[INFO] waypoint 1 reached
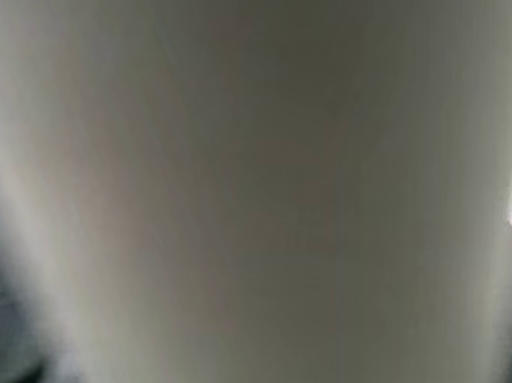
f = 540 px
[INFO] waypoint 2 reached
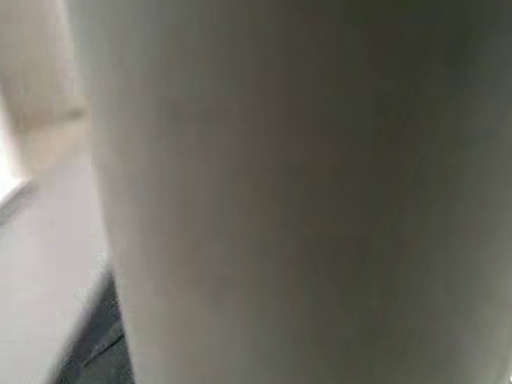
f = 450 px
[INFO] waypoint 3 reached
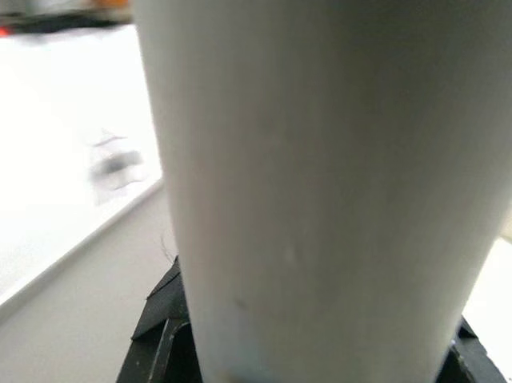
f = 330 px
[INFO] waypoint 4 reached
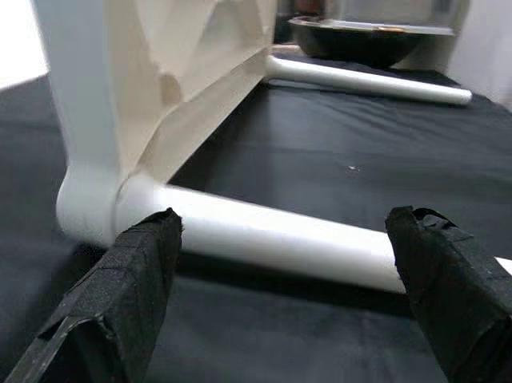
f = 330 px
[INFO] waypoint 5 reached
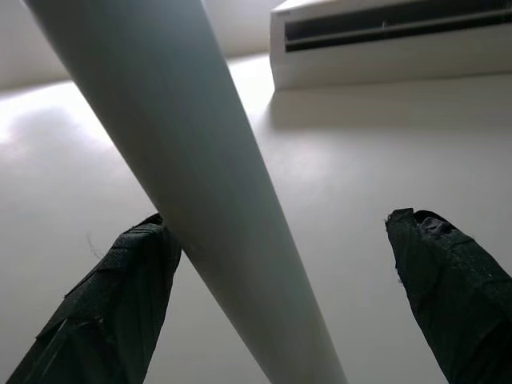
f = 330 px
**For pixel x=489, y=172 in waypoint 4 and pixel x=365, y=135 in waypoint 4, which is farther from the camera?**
pixel x=365, y=135 in waypoint 4

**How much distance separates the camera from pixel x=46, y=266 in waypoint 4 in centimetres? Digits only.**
17.5

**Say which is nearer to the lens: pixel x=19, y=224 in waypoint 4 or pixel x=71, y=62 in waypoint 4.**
pixel x=71, y=62 in waypoint 4

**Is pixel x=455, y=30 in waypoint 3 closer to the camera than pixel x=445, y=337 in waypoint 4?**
Yes

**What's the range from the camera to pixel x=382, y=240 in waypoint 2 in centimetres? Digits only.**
4.4

